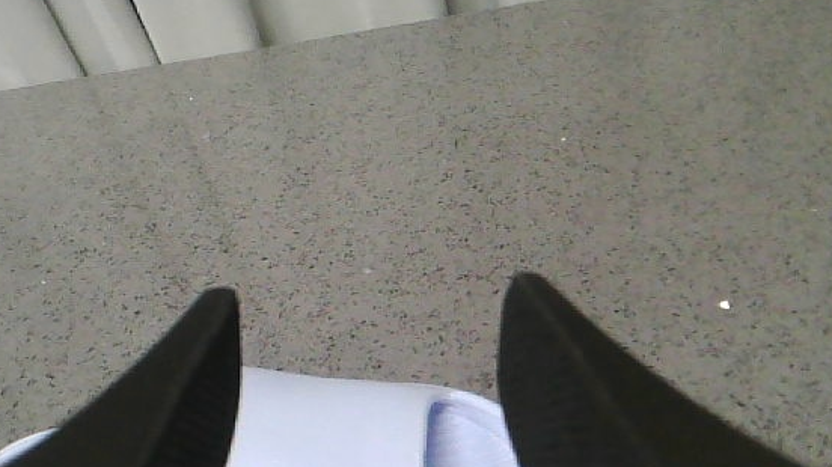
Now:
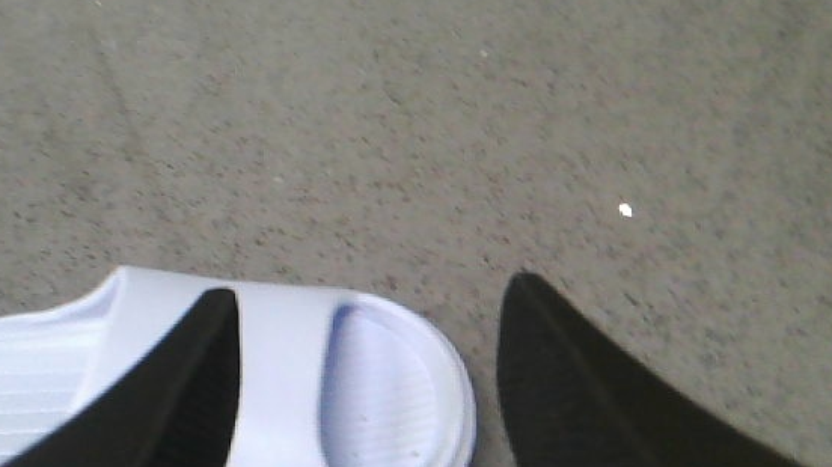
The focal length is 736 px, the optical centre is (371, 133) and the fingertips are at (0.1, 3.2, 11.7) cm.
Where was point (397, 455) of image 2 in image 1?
out of view
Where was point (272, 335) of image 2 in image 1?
[368, 430]
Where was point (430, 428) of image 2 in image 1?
out of view
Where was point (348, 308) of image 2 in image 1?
[442, 404]
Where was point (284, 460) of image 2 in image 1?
out of view
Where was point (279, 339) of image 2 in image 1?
[376, 435]
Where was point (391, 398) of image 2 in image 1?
out of view
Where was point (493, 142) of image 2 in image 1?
[580, 231]
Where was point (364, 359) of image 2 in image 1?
[462, 458]
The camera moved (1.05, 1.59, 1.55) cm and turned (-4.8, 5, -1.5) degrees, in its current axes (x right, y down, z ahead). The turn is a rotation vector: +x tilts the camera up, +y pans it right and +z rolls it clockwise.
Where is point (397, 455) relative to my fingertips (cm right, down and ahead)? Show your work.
Match in image 1: out of view, so can't triangulate
Estimated depth ≈ 23.9 cm
Right of the camera = (x − centre x) × depth / focal length = (397 − 371) × 23.9 / 736 = 0.8 cm
Down from the camera = (y − centre y) × depth / focal length = (455 − 133) × 23.9 / 736 = 10.5 cm
Offset = (right, down, depth) − fingertips = (0.8, 10.5, 23.9) − (0.1, 3.2, 11.7) = (0.7, 7.3, 12.2) cm
Would the fingertips close on that exact spot? no
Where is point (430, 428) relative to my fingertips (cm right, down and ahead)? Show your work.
Match in image 1: out of view, so can't triangulate
Estimated depth ≈ 24.2 cm
Right of the camera = (x − centre x) × depth / focal length = (430 − 371) × 24.2 / 736 = 1.9 cm
Down from the camera = (y − centre y) × depth / focal length = (428 − 133) × 24.2 / 736 = 9.7 cm
Offset = (right, down, depth) − fingertips = (1.9, 9.7, 24.2) − (0.1, 3.2, 11.7) = (1.8, 6.5, 12.5) cm
Would the fingertips close on that exact spot? no
